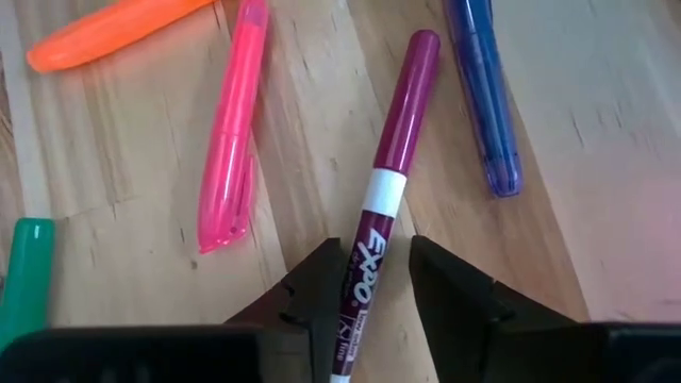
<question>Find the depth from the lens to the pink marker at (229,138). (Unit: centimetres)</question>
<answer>9.9 cm</answer>
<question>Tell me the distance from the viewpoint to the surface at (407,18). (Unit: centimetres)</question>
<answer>10.3 cm</answer>
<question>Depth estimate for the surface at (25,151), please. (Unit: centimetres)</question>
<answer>10.8 cm</answer>
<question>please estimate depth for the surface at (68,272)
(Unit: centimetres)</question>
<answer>10.4 cm</answer>
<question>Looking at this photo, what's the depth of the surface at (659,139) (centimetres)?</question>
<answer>9.7 cm</answer>
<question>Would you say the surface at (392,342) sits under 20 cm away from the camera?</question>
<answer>Yes</answer>
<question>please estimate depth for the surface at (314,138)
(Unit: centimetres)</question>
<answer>10.3 cm</answer>
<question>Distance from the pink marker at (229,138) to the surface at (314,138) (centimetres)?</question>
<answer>2.4 cm</answer>
